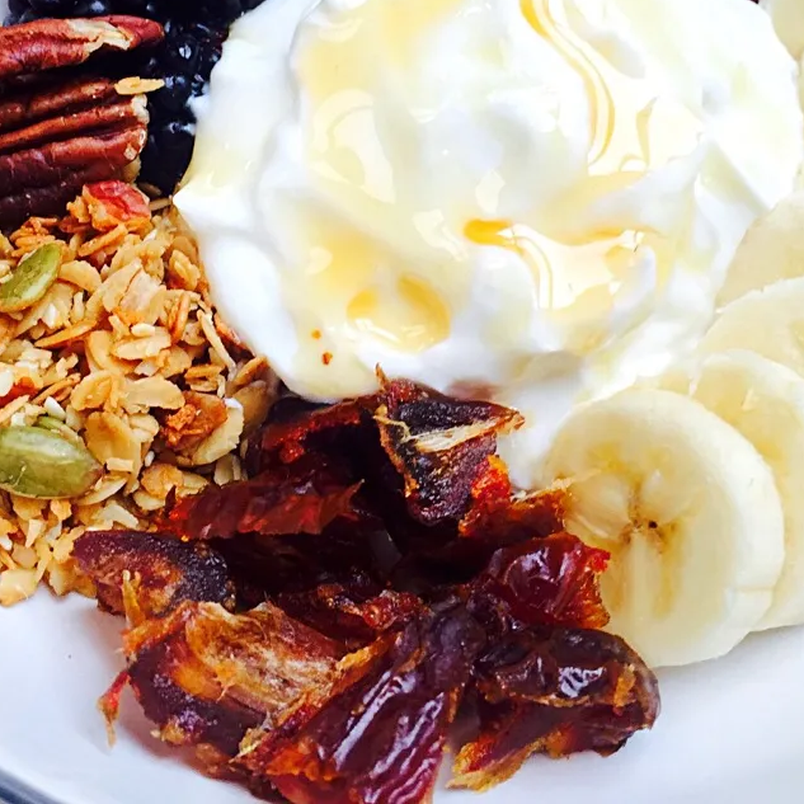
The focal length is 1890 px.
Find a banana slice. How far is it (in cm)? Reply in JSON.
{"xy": [673, 520], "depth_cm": 19.1}
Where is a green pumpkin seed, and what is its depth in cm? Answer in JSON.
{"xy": [38, 462], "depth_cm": 19.5}
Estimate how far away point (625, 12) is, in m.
0.213
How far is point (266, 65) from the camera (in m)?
0.219
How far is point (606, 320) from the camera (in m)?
0.202
